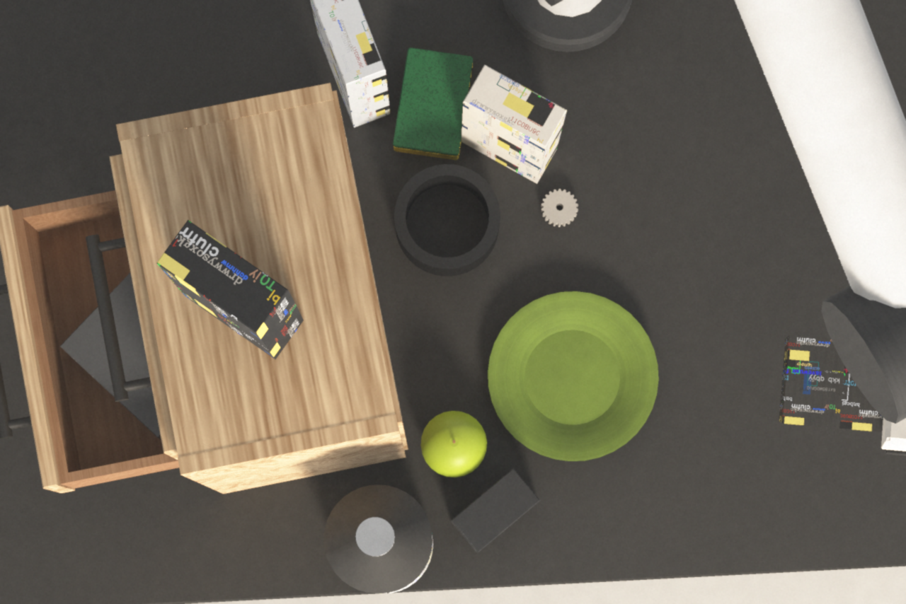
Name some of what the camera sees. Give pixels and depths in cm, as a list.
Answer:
- plate (572, 376): 205.2 cm

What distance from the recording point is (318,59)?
6.867 feet

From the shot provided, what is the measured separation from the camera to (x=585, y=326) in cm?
205.5

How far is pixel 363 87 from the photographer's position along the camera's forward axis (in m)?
1.941

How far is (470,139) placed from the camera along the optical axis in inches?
80.74

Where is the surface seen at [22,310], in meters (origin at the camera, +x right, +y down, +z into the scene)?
(-0.357, 0.007, 1.845)

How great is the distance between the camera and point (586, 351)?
80.89 inches

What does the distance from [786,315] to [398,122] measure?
0.402 metres

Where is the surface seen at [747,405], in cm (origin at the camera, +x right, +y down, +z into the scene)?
(27.1, 9.6, 205.3)

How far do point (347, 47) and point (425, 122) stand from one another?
6.63 inches

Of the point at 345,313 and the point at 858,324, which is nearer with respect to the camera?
the point at 858,324

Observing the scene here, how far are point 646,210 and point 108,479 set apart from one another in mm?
559

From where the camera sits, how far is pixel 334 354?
1.718 meters

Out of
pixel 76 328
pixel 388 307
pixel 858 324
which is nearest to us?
pixel 858 324

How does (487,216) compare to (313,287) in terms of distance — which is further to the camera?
(487,216)

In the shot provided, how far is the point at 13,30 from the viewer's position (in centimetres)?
209.5

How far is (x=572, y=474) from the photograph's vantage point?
2.044m

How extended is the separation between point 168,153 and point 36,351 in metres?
0.234
